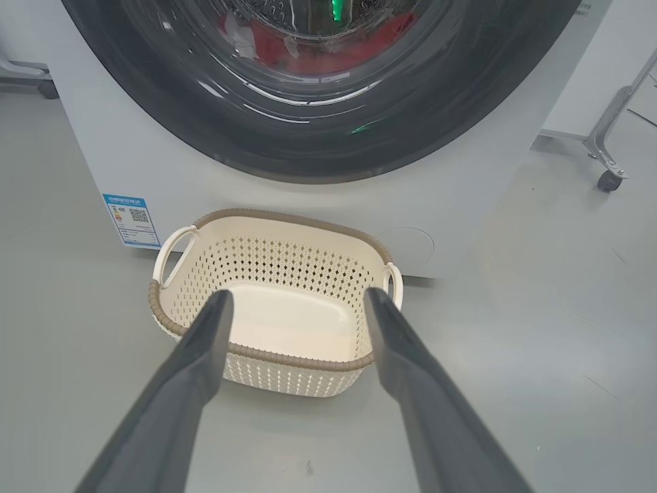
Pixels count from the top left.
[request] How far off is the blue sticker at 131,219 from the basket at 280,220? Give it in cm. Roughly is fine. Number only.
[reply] 21
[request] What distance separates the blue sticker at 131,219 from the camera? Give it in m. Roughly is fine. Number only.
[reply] 0.47
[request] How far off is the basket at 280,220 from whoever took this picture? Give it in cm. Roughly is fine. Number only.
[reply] 44
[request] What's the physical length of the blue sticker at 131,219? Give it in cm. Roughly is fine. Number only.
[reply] 9
